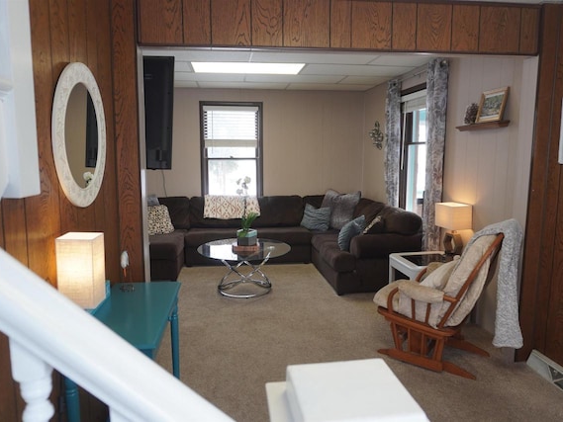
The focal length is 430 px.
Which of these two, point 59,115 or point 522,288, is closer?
point 59,115

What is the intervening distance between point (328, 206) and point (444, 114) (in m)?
2.31

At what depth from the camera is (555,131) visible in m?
2.78

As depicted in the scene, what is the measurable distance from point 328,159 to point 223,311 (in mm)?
3349

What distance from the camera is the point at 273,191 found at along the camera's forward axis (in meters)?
6.53

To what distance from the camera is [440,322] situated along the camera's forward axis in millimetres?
2815

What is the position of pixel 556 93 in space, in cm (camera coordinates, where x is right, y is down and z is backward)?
(180, -77, -277)

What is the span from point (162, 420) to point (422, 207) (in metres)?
4.51

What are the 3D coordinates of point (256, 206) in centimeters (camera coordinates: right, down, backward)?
(-35, -7, -616)

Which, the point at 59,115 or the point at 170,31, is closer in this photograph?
the point at 59,115

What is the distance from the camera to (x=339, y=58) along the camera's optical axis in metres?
4.26

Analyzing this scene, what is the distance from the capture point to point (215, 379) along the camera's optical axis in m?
2.80

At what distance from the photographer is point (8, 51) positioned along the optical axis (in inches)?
47.0

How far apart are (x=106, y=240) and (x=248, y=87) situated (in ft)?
14.1

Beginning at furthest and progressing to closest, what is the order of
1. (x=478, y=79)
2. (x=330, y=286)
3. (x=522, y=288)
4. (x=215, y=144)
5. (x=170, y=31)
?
(x=215, y=144) > (x=330, y=286) > (x=478, y=79) > (x=522, y=288) > (x=170, y=31)

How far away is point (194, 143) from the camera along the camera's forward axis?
6.26m

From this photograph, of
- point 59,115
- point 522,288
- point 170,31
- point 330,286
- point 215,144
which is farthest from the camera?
point 215,144

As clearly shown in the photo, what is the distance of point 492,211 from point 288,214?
3.12m

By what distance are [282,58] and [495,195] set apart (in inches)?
93.3

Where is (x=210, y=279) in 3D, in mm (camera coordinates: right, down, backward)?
(-831, 797, -5001)

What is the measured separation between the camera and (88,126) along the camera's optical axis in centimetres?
200

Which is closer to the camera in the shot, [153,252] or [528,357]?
[528,357]

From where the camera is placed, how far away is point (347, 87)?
20.2 ft
